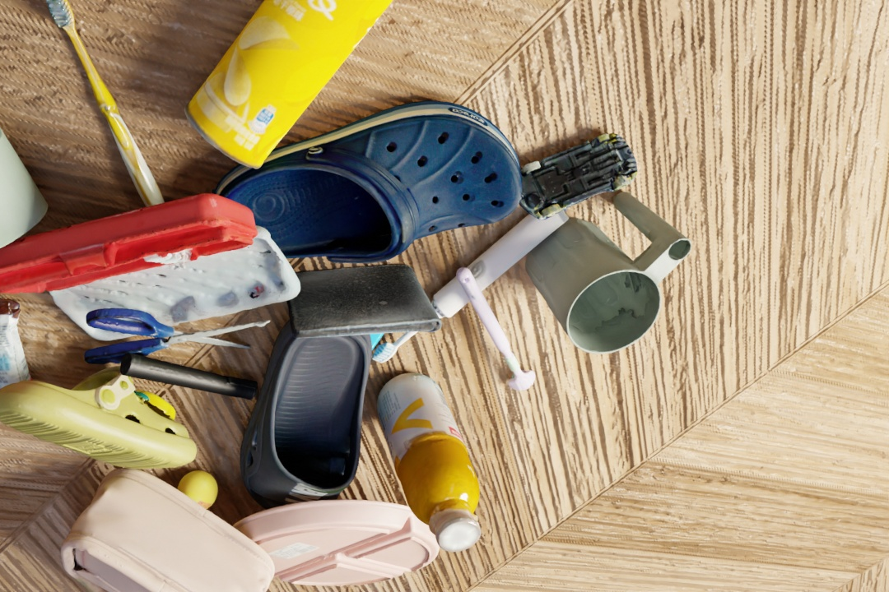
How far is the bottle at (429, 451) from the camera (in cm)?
68.7
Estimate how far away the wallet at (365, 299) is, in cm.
63.7
